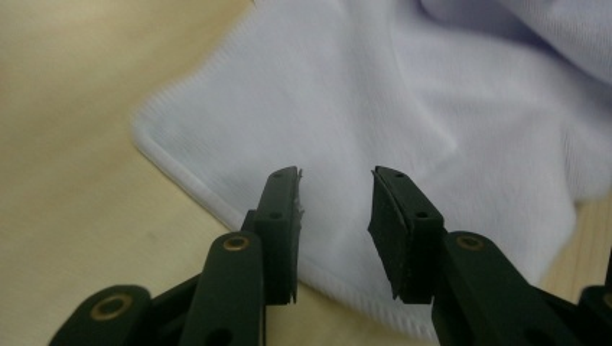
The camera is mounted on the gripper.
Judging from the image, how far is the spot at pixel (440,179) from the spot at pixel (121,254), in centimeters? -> 15.5 cm
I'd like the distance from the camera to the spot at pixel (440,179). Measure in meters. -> 0.170 m
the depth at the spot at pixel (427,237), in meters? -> 0.072 m
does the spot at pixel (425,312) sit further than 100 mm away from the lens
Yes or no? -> yes
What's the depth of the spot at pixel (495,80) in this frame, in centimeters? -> 20.6 cm
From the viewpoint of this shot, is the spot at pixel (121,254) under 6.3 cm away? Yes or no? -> no
